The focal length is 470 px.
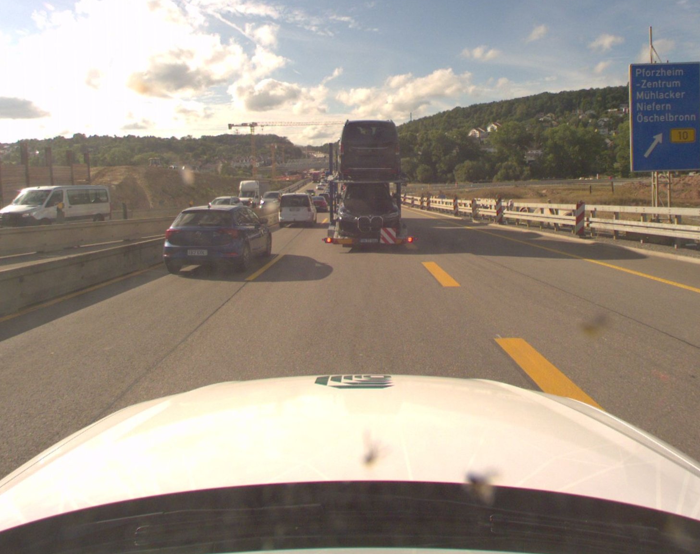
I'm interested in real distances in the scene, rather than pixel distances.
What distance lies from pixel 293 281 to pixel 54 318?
3816 millimetres

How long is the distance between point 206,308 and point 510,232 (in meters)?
15.0

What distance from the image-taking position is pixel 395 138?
13.0 metres

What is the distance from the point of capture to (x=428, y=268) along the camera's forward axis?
1005cm

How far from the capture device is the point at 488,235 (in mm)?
17721

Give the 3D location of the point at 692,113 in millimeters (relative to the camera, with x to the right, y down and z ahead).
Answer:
(9593, -4493, 12547)

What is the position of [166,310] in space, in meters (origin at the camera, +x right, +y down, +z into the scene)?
(-2.58, 0.45, 6.73)

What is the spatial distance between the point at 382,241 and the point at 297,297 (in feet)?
19.6

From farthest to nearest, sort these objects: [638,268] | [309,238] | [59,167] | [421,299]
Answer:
1. [59,167]
2. [309,238]
3. [638,268]
4. [421,299]

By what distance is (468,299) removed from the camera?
7045 mm

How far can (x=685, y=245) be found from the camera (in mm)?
12294

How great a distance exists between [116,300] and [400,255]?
7.06m

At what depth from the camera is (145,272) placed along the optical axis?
1010 centimetres

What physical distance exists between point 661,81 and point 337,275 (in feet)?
35.6

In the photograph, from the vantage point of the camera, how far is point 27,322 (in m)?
6.23

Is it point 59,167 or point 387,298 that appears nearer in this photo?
point 387,298

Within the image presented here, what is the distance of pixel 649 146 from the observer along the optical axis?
12.7m

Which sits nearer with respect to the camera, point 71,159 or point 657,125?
point 657,125

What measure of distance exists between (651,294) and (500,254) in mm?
5160

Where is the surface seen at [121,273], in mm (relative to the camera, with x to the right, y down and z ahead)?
(-4678, -84, 9627)

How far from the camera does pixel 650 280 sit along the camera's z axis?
27.2ft

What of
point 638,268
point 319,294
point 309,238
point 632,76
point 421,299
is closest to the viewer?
point 421,299

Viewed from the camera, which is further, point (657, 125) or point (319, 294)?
point (657, 125)
